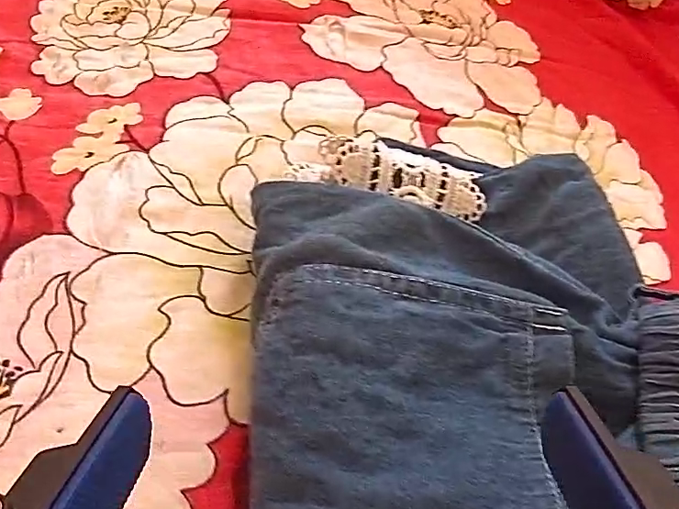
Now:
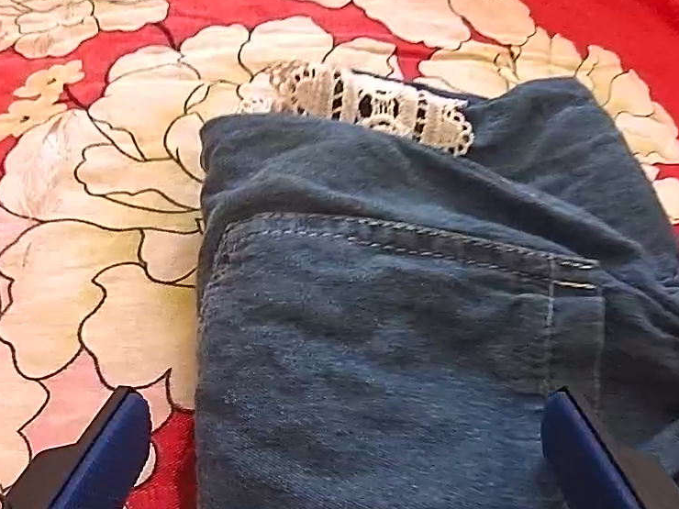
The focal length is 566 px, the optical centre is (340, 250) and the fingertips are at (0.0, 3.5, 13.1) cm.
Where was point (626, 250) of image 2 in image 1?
[590, 302]
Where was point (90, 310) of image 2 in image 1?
[157, 335]
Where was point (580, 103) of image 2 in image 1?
[578, 178]
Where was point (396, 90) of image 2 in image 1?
[424, 164]
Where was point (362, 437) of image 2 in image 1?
[384, 443]
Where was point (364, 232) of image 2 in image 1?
[387, 283]
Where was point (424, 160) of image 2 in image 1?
[443, 227]
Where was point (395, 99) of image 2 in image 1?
[422, 172]
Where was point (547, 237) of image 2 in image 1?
[530, 291]
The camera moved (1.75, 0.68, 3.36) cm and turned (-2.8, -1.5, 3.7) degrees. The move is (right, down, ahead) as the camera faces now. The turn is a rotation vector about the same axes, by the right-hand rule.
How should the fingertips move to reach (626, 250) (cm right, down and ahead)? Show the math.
Match in image 1: (590, 302)
Lens distortion: too large to triangulate
Depth ≈ 14.7 cm
Right of the camera ≈ 8.1 cm
Down from the camera ≈ 0.0 cm
Offset = (right, down, depth) - fingertips = (8.1, 0.0, 14.7) - (0.0, 3.5, 13.1) = (8.1, -3.5, 1.6) cm
Between the fingers? no
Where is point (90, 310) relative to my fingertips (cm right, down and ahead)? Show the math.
Match in image 1: (157, 335)
Lens distortion: too large to triangulate
Depth ≈ 15.4 cm
Right of the camera ≈ -7.3 cm
Down from the camera ≈ 1.8 cm
Offset = (right, down, depth) - fingertips = (-7.3, 1.8, 15.4) - (0.0, 3.5, 13.1) = (-7.3, -1.7, 2.3) cm
Between the fingers? no
